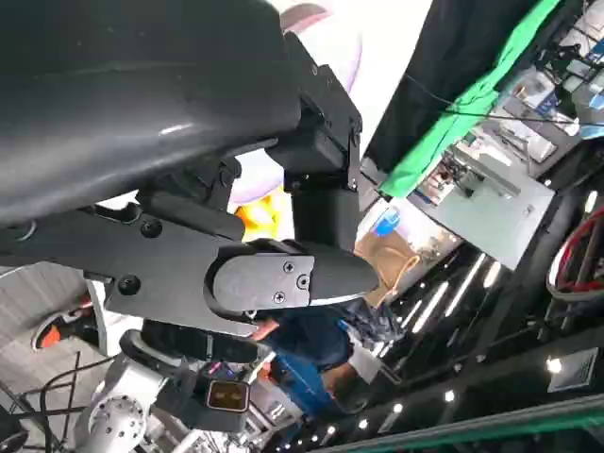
Operator: In this picture, how far from the camera is the spot at 453,395? Report lengths in inches.
Robot: About 131.2 inches.
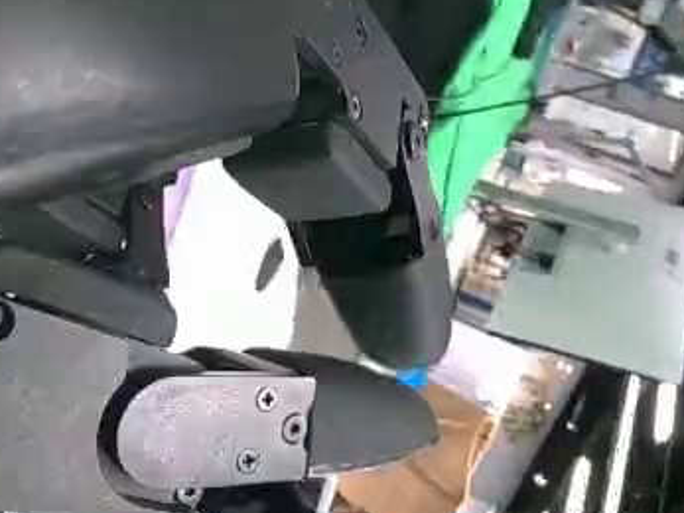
Operator: In this picture, how far from the camera is the spot at 556,444? Report lengths in inches.
Robot: About 212.1 inches.
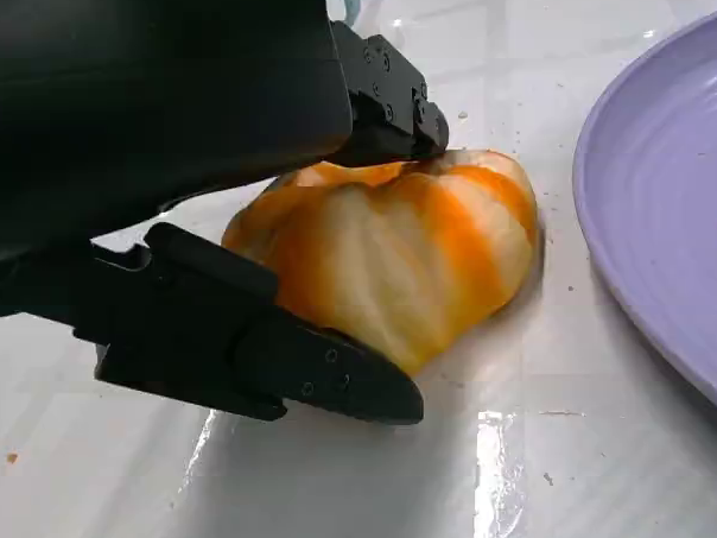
Operator: In this picture, how far from the camera is the bread at 389,251? Report lengths in inches.
Robot: About 4.9 inches.
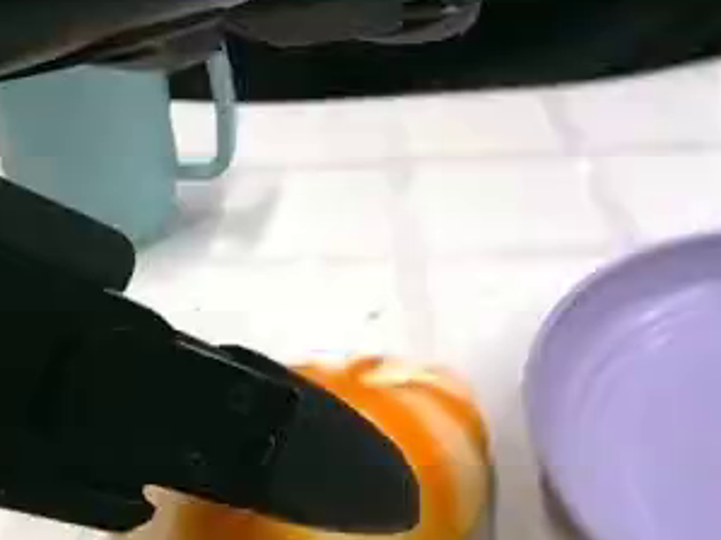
Operator: In this picture, how far from the camera is the spot at 666,345? Report lengths in inches.
Robot: About 12.6 inches.
